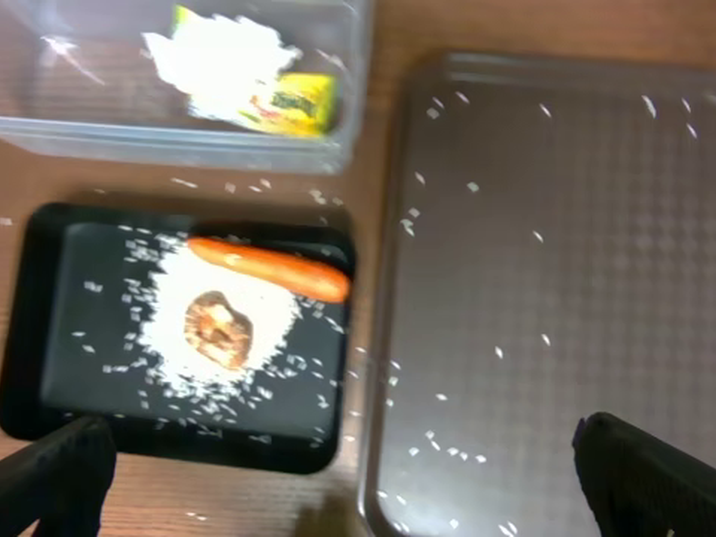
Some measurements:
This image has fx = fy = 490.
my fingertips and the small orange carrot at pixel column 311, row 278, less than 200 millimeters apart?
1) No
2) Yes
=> 1)
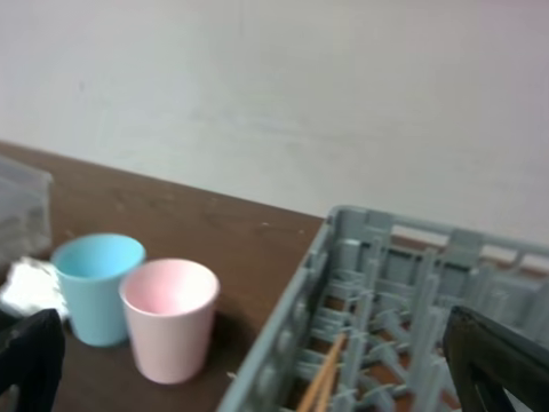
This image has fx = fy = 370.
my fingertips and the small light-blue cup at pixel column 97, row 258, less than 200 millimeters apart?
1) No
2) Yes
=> 1)
